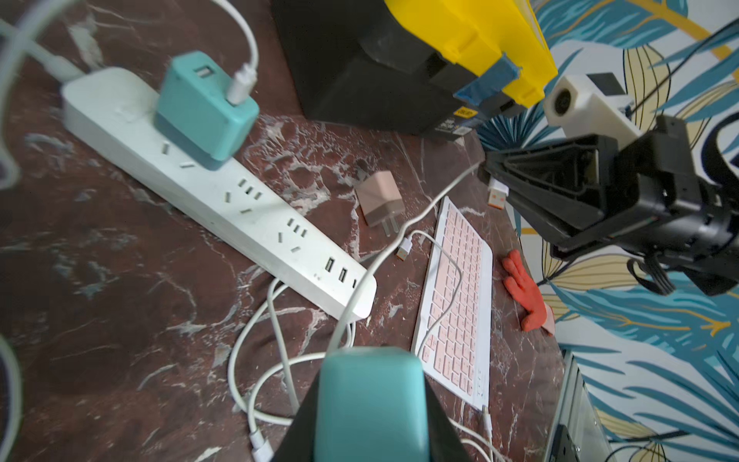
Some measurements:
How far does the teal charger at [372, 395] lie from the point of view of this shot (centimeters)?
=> Approximately 6.9 centimeters
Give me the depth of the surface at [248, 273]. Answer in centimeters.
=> Approximately 19.1 centimeters
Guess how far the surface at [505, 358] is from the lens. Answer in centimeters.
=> Approximately 40.7 centimeters
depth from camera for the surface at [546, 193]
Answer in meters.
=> Approximately 0.179 meters
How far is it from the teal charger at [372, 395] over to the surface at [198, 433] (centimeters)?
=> Approximately 14.4 centimeters
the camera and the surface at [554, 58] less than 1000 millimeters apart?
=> Yes
